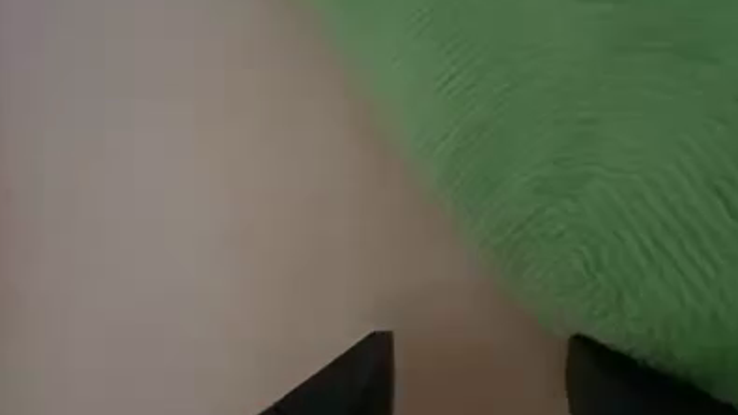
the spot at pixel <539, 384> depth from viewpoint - 10.4 cm
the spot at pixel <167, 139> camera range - 14.0 cm
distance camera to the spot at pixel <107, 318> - 13.8 cm
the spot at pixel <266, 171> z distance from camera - 13.0 cm
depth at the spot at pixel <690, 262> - 8.9 cm
